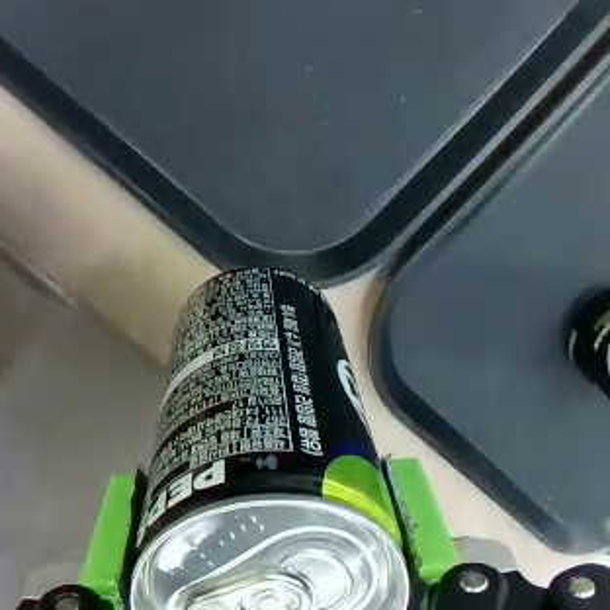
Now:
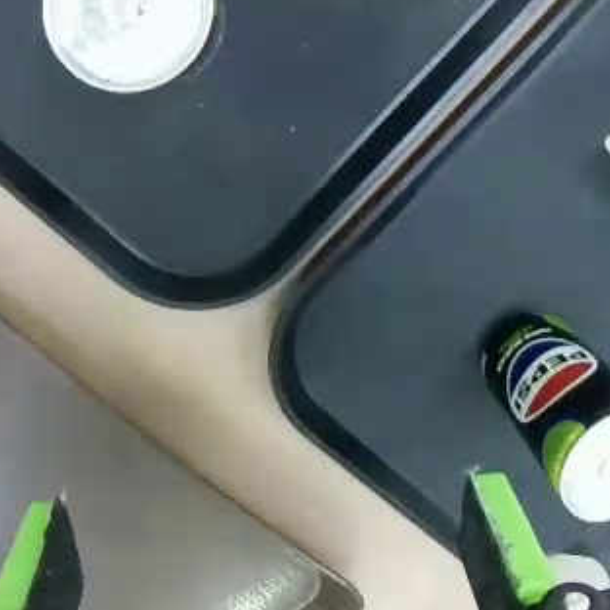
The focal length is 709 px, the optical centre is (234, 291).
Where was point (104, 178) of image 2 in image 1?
[199, 149]
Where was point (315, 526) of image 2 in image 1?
hidden
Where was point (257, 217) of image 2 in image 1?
[362, 193]
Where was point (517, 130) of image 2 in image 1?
out of view
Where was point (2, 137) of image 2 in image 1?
[82, 101]
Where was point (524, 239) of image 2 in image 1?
out of view
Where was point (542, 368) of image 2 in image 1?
out of view
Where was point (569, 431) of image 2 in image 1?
out of view
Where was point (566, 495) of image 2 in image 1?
out of view
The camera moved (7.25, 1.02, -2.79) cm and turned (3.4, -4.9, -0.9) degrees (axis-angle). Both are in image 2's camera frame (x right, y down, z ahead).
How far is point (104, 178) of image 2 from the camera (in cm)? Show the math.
In image 1: (199, 149)
Lens distortion: small
Corrected for the turn = (199, 149) rotated by (-3.4, 4.9, 0.9) degrees = (262, 192)
Shift in x = 262 - 104 = 158 px
Pixels from centre = 262 - 234 = 28 px
Depth = (focal length × move right - pixels from centre × move ahead) / shift = (709 × 7.25 - 28 × (-2.79)) / 158 = (5140.25 - (-78.12)) / 158 = 5218.37 / 158 = 33.0 cm
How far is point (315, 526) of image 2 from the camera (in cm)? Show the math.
In image 1: hidden, so can't triangulate
Depth by eye ≈ 39.1 cm
